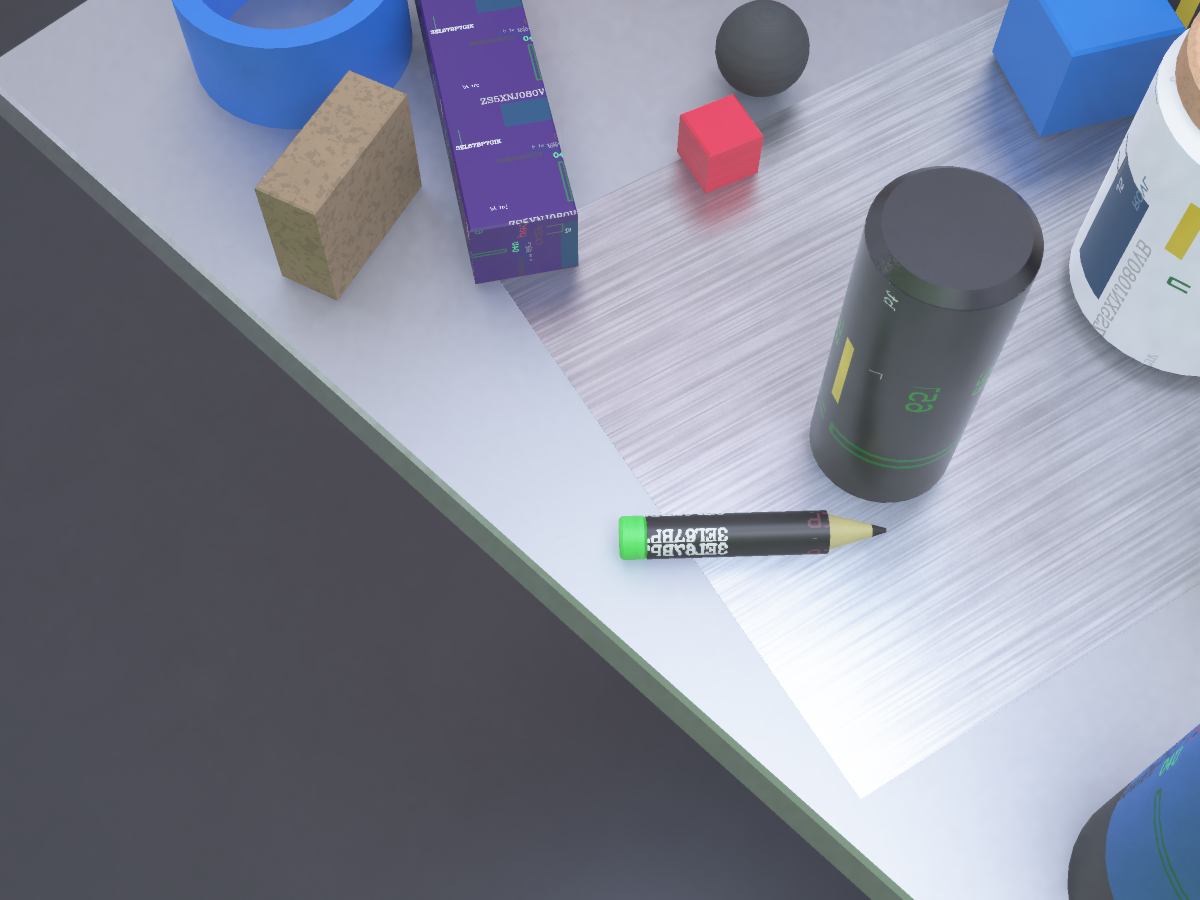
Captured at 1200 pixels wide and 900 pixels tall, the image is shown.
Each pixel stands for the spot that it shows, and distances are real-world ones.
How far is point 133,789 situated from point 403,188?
97.6 cm

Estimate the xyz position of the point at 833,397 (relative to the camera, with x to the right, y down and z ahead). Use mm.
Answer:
(80, -18, 499)

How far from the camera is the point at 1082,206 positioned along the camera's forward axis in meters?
0.602

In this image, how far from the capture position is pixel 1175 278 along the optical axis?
51.5cm

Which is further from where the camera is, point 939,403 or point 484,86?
point 484,86

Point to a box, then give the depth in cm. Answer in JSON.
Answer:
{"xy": [341, 184], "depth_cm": 53.7}

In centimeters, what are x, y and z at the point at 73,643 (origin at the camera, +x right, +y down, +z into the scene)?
(-52.7, 19.4, 145.5)

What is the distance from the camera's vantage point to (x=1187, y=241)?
499 mm

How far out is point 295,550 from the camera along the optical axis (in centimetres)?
150.5

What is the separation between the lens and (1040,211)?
1.970ft

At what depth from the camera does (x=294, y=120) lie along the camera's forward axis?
2.016 ft

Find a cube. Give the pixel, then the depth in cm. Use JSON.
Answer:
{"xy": [1083, 57], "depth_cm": 57.8}

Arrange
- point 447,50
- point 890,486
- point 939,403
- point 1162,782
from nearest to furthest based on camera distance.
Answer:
point 1162,782 → point 939,403 → point 890,486 → point 447,50

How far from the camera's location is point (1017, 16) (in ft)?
2.003

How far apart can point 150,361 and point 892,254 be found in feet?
4.346

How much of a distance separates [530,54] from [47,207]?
1289mm

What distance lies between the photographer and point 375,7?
0.588m

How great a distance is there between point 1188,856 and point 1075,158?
333 mm

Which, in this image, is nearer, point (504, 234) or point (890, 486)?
point (890, 486)
